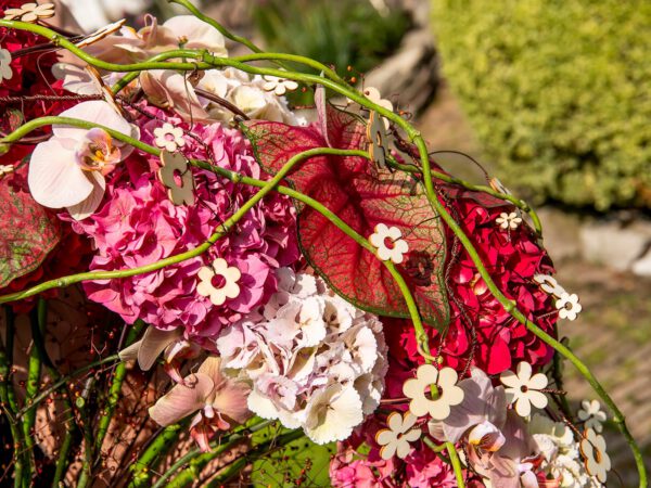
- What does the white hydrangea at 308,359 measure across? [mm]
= 121
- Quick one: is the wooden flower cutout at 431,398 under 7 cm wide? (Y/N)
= Y
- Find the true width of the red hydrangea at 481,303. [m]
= 0.145
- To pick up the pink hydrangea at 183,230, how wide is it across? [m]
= 0.176
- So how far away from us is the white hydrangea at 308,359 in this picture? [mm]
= 1020
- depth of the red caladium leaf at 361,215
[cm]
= 104.7
